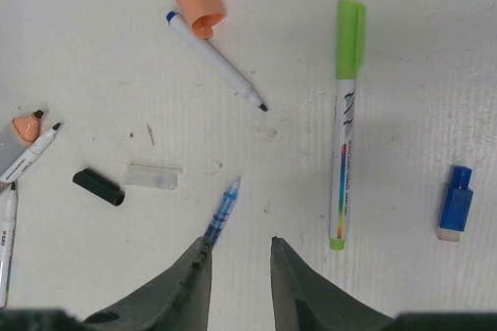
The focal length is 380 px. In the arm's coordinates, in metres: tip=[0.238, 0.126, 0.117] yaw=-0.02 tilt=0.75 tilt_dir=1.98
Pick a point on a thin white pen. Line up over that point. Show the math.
Thin white pen: pixel (177, 22)
Spot straight below the gripper: (300, 197)
Gap right in the picture ≈ -0.079 m
Gap up in the picture ≈ 0.107 m
Picture right, in the arm's axes = (cos(yaw), sin(yaw)) = (cos(-0.02), sin(-0.02)) = (1.000, -0.020)
Picture up, in the arm's axes = (-sin(yaw), cos(yaw)) = (0.020, 1.000)
Move = gap right × picture right + gap up × picture up = -0.079 × (1.000, -0.020) + 0.107 × (0.020, 1.000) = (-0.077, 0.109) m
Target = tip + move = (0.238, 0.126) + (-0.077, 0.109) = (0.161, 0.235) m
Length of the move = √((-0.077)² + 0.109²) = 0.133 m
Lined up to begin with (within 0.02 m)? 0.133 ≥ 0.02, so no
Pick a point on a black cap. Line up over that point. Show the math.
Black cap: pixel (88, 178)
Spot straight below the gripper: (300, 197)
Gap right in the picture ≈ -0.161 m
Gap up in the picture ≈ 0.004 m
Picture right, in the arm's axes = (cos(yaw), sin(yaw)) = (cos(-0.02), sin(-0.02)) = (1.000, -0.020)
Picture up, in the arm's axes = (-sin(yaw), cos(yaw)) = (0.020, 1.000)
Move = gap right × picture right + gap up × picture up = -0.161 × (1.000, -0.020) + 0.004 × (0.020, 1.000) = (-0.161, 0.007) m
Target = tip + move = (0.238, 0.126) + (-0.161, 0.007) = (0.077, 0.133) m
Length of the move = √((-0.161)² + 0.007²) = 0.161 m
Lined up to begin with (within 0.02 m)? 0.161 ≥ 0.02, so no
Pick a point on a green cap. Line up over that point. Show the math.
Green cap: pixel (351, 12)
Spot straight below the gripper: (300, 197)
Gap right in the picture ≈ 0.027 m
Gap up in the picture ≈ 0.105 m
Picture right, in the arm's axes = (cos(yaw), sin(yaw)) = (cos(-0.02), sin(-0.02)) = (1.000, -0.020)
Picture up, in the arm's axes = (-sin(yaw), cos(yaw)) = (0.020, 1.000)
Move = gap right × picture right + gap up × picture up = 0.027 × (1.000, -0.020) + 0.105 × (0.020, 1.000) = (0.029, 0.104) m
Target = tip + move = (0.238, 0.126) + (0.029, 0.104) = (0.267, 0.230) m
Length of the move = √(0.029² + 0.104²) = 0.108 m
Lined up to begin with (within 0.02 m)? 0.108 ≥ 0.02, so no
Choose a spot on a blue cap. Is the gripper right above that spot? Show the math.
Blue cap: pixel (457, 198)
Spot straight below the gripper: (300, 197)
Gap right in the picture ≈ 0.087 m
Gap up in the picture ≈ 0.009 m
Picture right, in the arm's axes = (cos(yaw), sin(yaw)) = (cos(-0.02), sin(-0.02)) = (1.000, -0.020)
Picture up, in the arm's axes = (-sin(yaw), cos(yaw)) = (0.020, 1.000)
Move = gap right × picture right + gap up × picture up = 0.087 × (1.000, -0.020) + 0.009 × (0.020, 1.000) = (0.087, 0.007) m
Target = tip + move = (0.238, 0.126) + (0.087, 0.007) = (0.325, 0.133) m
Length of the move = √(0.087² + 0.007²) = 0.087 m
Lined up (within 0.02 m)? 0.087 ≥ 0.02, so no
